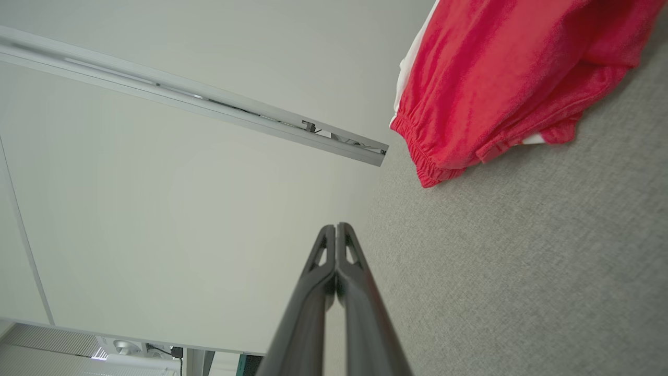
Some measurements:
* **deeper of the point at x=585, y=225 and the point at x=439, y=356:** The point at x=439, y=356
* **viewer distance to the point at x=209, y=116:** 26 inches
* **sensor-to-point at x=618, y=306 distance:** 4 inches
